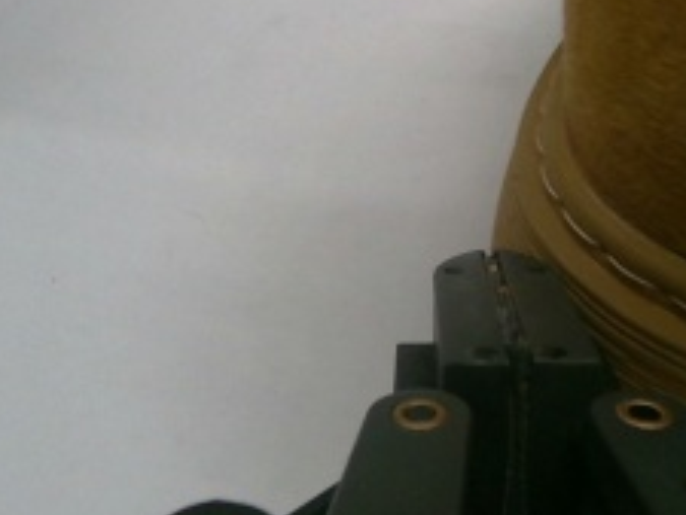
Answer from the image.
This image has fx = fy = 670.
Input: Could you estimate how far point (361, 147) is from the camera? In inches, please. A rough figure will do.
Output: 7 inches
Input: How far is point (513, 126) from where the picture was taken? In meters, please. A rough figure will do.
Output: 0.18 meters
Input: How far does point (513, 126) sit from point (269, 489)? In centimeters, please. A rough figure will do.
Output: 11 centimeters
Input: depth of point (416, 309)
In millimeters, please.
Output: 144 millimeters
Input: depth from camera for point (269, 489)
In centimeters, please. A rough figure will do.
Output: 12 centimeters
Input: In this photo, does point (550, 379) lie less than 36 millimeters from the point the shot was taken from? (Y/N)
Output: N
